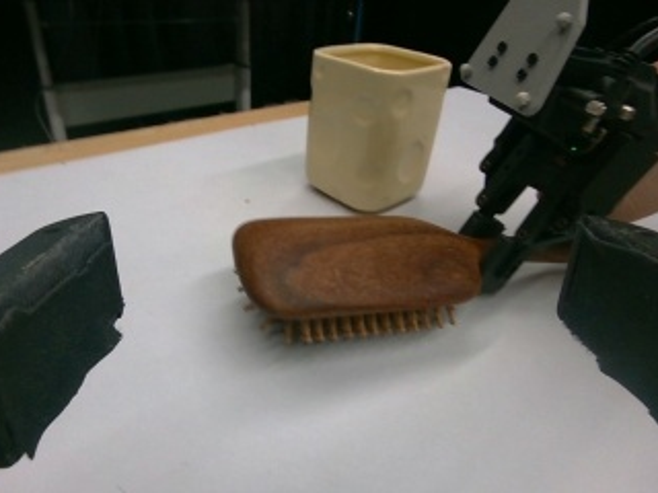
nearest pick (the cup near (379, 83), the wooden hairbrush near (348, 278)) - the wooden hairbrush
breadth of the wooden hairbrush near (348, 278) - 6.5 centimetres
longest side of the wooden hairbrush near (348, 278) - 12.4 centimetres
